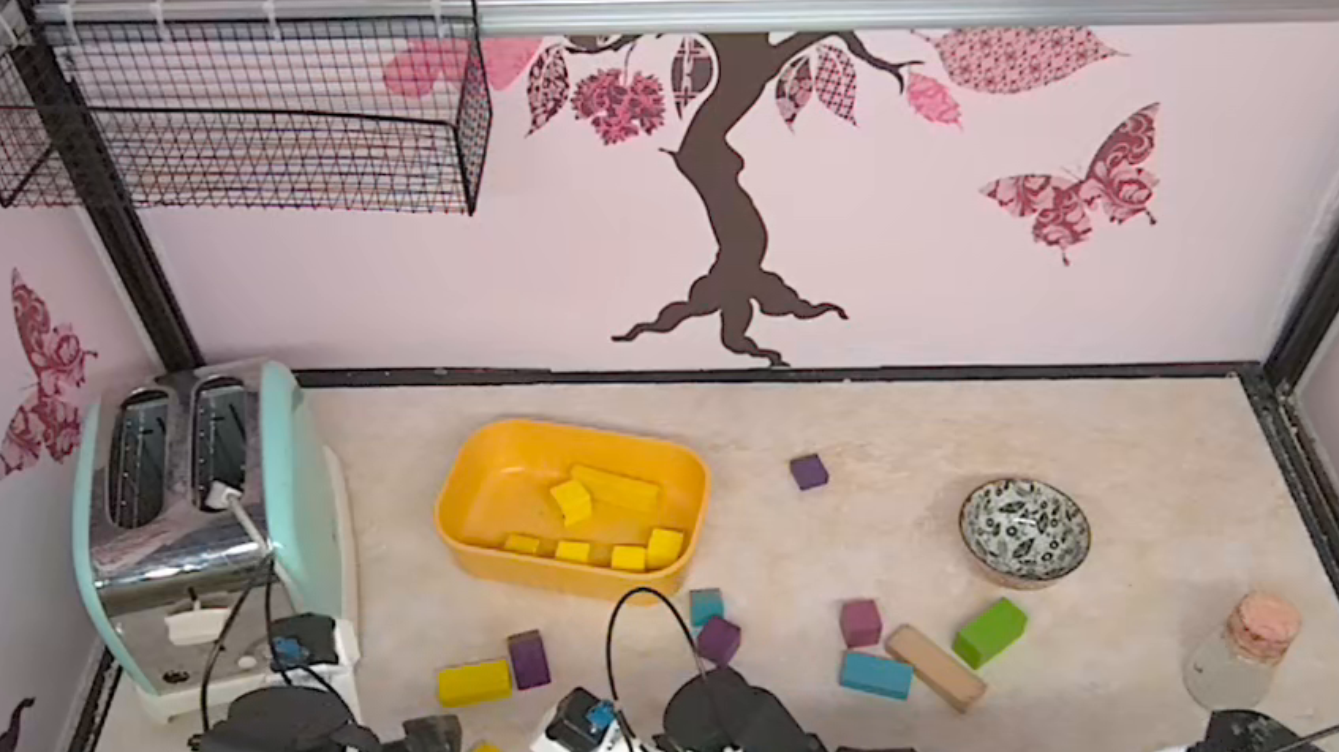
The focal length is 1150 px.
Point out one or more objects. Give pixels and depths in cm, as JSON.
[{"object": "yellow flat centre block", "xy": [615, 496], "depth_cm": 111.6}, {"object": "patterned ceramic bowl", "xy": [1017, 530], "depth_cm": 108.9}, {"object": "green block", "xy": [998, 631], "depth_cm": 102.6}, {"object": "black wire basket", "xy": [226, 120], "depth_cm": 123.6}]
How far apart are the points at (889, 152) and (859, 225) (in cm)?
9.1
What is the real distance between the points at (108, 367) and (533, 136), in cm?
46.2
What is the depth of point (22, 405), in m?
0.968
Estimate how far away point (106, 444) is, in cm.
92.0
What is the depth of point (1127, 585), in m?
1.070
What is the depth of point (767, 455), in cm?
115.9
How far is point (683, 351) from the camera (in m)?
1.249
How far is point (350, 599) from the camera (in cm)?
103.4
